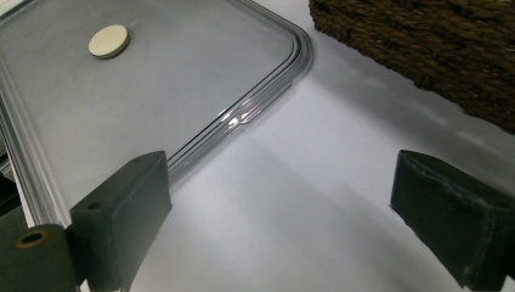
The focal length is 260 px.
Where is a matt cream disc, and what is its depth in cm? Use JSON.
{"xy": [108, 40], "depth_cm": 21.9}
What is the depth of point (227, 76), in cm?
17.8
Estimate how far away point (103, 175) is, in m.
0.163
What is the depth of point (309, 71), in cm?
16.6
